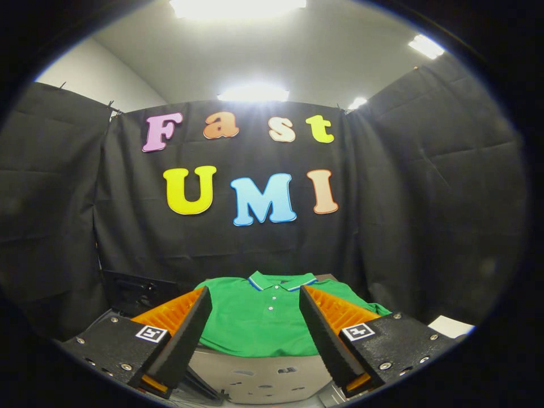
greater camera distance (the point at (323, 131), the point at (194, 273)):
The point at (323, 131).
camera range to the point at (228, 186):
103.5 cm.
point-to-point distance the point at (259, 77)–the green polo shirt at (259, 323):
292.8 cm.
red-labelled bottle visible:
Nope.
